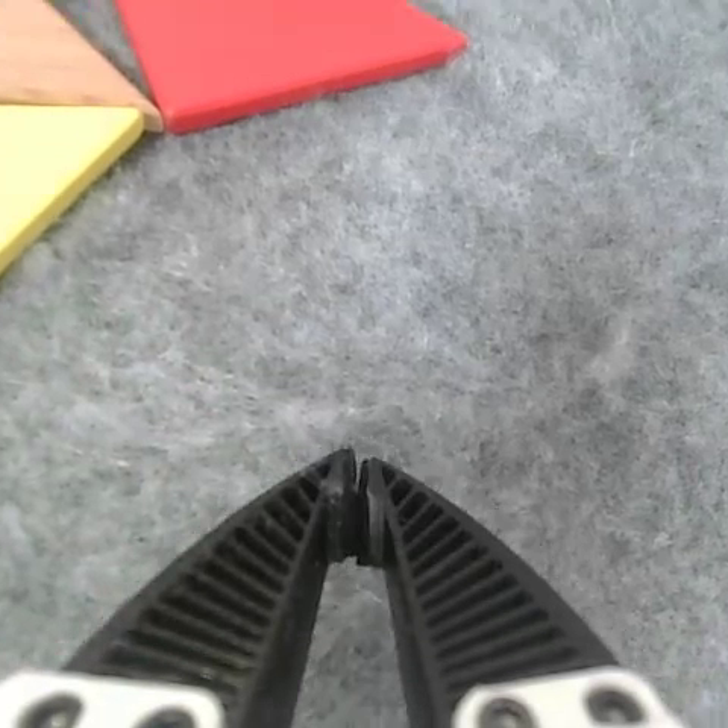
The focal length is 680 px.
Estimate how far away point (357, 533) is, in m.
0.12
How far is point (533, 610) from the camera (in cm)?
8.8
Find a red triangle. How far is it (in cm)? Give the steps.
Position in the image: (275, 52)
Endpoints: (141, 65), (434, 65)
Span in pixels = 434 - 141 = 293 px
True span ≈ 6.2 cm
Depth = focal length * true span / span in pixels = 680 * 6.2 / 293 = 14.4 cm
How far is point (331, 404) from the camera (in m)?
0.14
